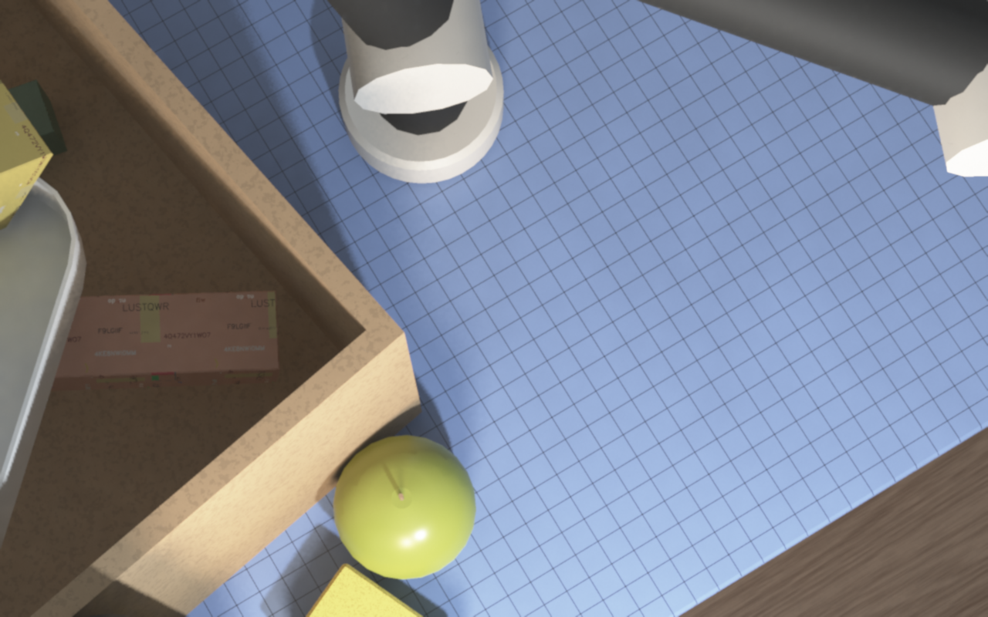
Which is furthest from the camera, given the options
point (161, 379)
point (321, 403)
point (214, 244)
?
point (214, 244)

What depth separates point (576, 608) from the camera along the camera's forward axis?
1189 millimetres

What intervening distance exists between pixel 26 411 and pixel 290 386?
224mm

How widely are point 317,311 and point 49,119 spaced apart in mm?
206

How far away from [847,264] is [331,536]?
0.343 metres

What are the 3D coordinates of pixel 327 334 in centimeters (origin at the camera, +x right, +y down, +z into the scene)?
(-9.6, 1.5, 120.4)

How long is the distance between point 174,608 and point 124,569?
6.86 inches

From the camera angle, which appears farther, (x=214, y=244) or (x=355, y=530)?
(x=214, y=244)

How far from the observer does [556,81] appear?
1.259 metres

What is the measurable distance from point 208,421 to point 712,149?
1.118ft

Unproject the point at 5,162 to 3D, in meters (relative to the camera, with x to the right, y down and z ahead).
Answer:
(-0.238, -0.071, 1.016)

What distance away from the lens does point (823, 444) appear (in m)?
1.209

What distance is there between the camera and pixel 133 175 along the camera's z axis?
124.4cm

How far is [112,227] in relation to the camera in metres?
1.237

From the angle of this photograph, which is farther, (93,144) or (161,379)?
(93,144)

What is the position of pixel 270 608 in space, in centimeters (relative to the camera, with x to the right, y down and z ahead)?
(-12.8, 17.2, 118.9)

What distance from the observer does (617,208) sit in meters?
1.241

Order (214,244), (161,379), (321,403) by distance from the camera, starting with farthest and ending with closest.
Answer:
1. (214,244)
2. (161,379)
3. (321,403)

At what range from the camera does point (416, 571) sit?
114.4 centimetres

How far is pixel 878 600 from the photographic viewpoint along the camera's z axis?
182.8 centimetres

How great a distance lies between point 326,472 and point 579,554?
0.519 feet

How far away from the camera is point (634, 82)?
49.55 inches

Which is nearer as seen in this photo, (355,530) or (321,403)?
(321,403)
